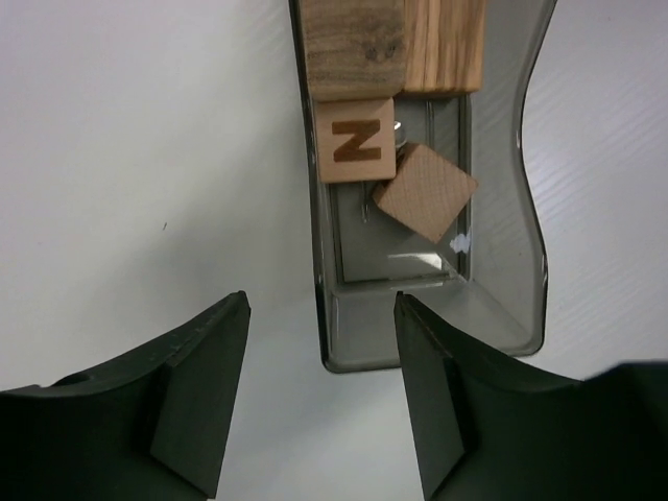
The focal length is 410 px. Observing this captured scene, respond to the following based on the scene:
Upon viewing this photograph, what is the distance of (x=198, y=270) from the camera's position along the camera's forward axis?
0.199 meters

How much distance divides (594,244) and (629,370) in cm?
19.7

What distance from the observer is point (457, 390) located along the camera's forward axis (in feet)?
0.241

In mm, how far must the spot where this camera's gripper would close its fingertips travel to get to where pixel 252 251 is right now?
62

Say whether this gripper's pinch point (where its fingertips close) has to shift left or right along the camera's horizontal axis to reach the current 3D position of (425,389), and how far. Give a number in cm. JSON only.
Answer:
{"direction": "right", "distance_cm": 2.8}

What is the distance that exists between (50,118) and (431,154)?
0.540 ft

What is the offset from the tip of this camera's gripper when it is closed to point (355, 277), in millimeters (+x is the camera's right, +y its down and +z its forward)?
(15, -6, 54)

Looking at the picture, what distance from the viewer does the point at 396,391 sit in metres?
0.222

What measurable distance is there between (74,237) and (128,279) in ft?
0.102

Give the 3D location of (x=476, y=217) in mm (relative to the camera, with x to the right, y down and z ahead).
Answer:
(67, -16, 197)

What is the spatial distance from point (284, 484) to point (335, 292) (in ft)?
0.407

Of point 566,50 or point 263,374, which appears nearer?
point 566,50

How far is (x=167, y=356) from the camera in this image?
0.086m

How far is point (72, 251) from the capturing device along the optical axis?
194 mm

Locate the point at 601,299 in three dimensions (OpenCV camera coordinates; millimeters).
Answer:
(138, 25, 212)

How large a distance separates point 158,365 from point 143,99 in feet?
0.457

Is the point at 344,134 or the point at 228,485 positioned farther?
the point at 228,485

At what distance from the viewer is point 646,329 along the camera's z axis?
0.713 feet

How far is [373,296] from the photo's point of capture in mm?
206

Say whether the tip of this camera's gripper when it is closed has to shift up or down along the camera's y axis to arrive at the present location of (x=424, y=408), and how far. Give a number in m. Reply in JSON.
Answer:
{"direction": "down", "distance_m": 0.020}

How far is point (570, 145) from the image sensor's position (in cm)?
18.9

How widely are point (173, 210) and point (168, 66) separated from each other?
0.063 m

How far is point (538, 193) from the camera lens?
19.5 cm

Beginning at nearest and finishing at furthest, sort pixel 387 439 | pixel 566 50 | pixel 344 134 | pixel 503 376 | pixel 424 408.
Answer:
pixel 503 376, pixel 424 408, pixel 344 134, pixel 566 50, pixel 387 439

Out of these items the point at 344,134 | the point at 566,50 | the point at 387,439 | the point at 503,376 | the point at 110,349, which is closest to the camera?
the point at 503,376

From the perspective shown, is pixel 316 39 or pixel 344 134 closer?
pixel 316 39

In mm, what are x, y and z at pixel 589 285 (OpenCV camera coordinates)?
(130, 18, 209)
